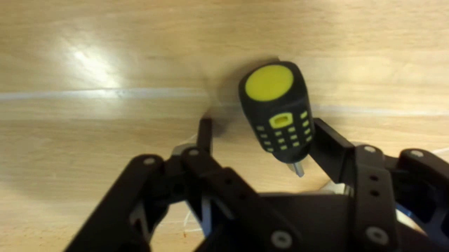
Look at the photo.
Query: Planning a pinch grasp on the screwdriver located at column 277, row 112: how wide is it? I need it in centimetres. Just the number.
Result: 3.1
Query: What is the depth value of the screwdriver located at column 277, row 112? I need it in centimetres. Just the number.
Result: 12.4
